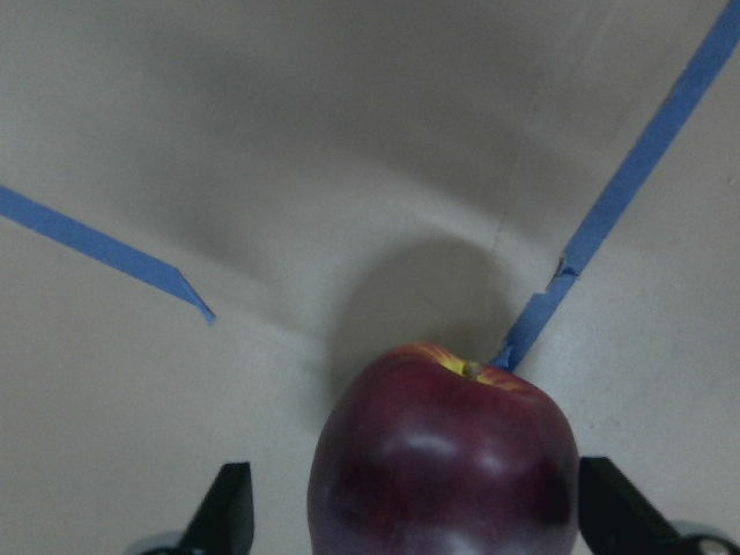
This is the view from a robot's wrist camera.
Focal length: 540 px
### In the left-right direction, how far is the maroon apple @ 445,457 from the fingers? Give it in millimeters. Answer in JSON. Use signs: + is right.
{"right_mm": 7}

### What's the depth to the maroon apple @ 445,457? Give it in millimeters. Answer in JSON.
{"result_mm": 137}

### In the wrist camera's image, what's the vertical gap between the maroon apple @ 445,457 and the gripper's pointing direction? Give it in millimeters. Answer in JSON. Positive means up.
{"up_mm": 14}

